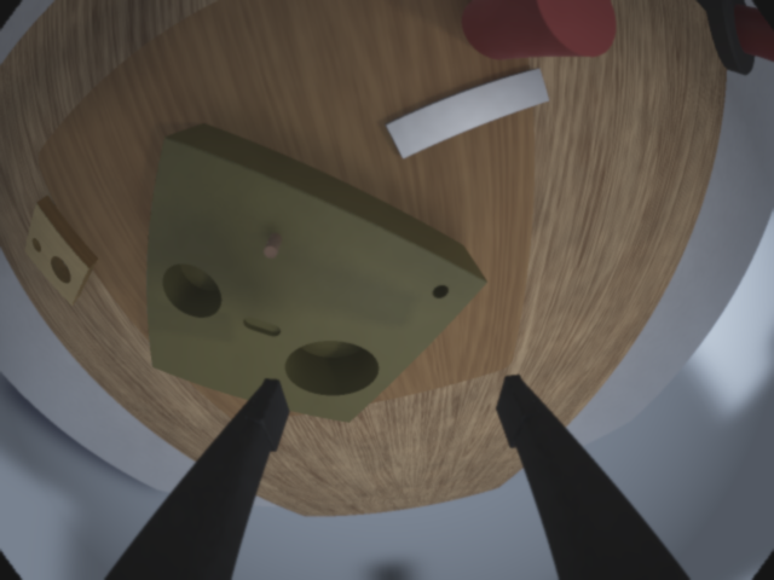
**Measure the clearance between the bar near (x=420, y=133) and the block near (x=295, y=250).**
0.023 metres

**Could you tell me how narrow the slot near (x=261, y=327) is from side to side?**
0.008 metres

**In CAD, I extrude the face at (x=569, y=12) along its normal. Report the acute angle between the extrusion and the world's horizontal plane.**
90°

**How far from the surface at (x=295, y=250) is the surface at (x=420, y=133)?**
0.070 metres

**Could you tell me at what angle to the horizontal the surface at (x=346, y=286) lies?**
0°

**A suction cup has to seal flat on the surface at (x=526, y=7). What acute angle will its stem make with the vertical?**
90°

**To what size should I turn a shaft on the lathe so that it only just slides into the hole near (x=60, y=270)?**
0.023 metres

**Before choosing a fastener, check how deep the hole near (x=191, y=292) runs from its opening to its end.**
0.020 metres

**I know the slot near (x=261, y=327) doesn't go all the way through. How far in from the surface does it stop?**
0.003 metres

